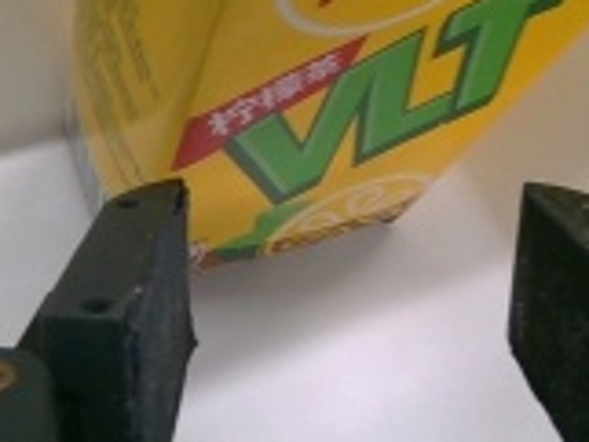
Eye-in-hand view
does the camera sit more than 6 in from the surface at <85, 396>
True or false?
False.
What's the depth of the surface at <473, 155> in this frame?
0.183 m.
